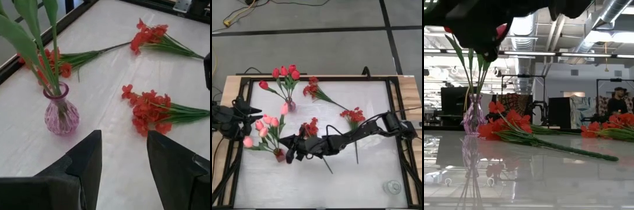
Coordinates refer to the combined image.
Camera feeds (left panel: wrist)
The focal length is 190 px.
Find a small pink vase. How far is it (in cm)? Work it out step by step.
Location: (62, 112)
Endpoints: (45, 115), (73, 104)
Size in the image = √((73 - 45)² + (115 - 104)²) = 30 px
Real size ≈ 5.1 cm
Depth = focal length · real size / size in the image = 190 · 5.1 / 30 = 32.3 cm
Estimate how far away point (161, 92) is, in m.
0.441
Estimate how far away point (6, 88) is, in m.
0.415
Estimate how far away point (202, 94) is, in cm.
44.8
